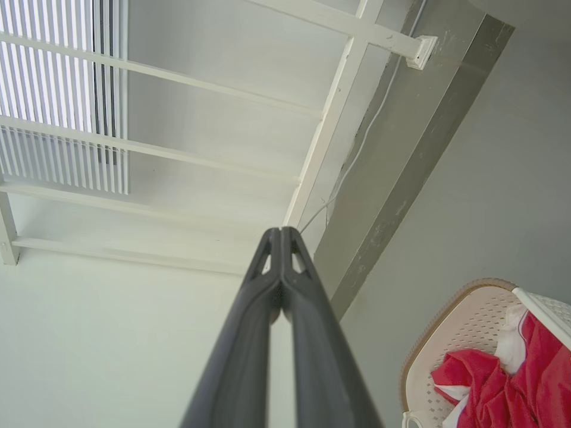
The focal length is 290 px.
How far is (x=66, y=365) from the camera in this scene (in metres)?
0.85

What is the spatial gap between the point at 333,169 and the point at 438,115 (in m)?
0.47

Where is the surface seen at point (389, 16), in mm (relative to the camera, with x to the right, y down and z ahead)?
(293, -556, 819)

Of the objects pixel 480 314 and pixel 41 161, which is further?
pixel 41 161

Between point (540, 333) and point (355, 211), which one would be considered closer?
point (540, 333)

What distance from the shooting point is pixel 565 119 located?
0.45 m

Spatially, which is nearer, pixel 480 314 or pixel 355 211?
pixel 480 314

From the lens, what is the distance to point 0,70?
0.67 m

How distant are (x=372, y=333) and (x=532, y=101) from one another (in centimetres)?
63.7

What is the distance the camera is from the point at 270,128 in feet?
3.26

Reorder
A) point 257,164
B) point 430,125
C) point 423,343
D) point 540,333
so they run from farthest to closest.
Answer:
point 257,164 → point 430,125 → point 423,343 → point 540,333

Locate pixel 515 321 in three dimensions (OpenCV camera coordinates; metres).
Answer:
(0.329, 0.154, 0.423)

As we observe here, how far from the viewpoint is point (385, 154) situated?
0.78 m

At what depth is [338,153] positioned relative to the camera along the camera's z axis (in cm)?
103.7

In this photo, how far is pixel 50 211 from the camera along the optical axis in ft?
3.00

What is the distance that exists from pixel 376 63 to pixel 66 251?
3.826ft

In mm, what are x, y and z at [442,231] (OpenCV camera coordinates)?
(339, 38, 643)

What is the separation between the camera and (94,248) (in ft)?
3.10

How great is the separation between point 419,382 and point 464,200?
0.36 meters

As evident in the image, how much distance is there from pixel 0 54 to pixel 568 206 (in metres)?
1.20

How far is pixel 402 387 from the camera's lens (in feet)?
1.58

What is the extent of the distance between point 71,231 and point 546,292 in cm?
120.4

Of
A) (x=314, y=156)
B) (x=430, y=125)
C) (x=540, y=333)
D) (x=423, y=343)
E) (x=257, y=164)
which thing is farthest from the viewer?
(x=257, y=164)
